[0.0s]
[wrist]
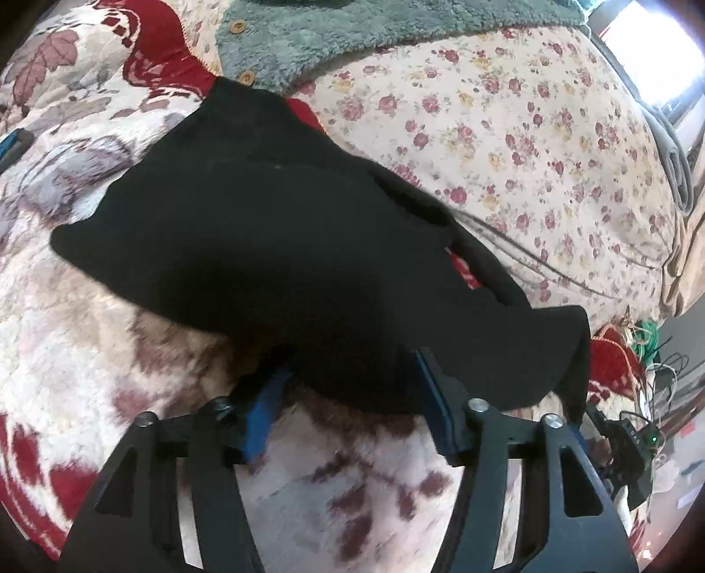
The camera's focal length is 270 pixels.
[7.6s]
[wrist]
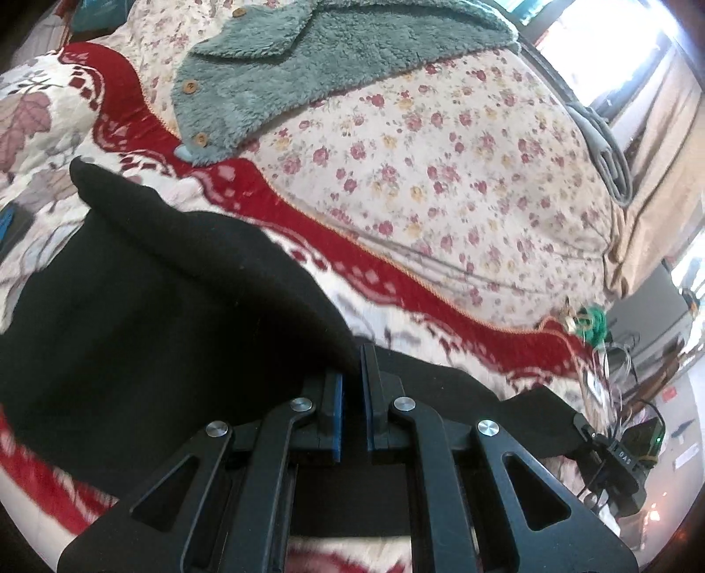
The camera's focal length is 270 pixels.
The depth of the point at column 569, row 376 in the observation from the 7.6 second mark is 16.2 in.
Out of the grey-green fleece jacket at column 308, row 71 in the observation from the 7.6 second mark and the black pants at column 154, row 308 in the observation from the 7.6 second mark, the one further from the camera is the grey-green fleece jacket.
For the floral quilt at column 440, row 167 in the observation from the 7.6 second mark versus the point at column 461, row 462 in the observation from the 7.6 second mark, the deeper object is the floral quilt at column 440, row 167 in the observation from the 7.6 second mark.
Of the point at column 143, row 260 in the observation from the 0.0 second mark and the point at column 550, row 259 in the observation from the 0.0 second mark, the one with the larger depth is the point at column 550, row 259 in the observation from the 0.0 second mark.
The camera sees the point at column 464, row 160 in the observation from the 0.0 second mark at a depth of 12.7 in.
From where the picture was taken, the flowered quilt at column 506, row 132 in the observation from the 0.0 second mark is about 12.2 in away.
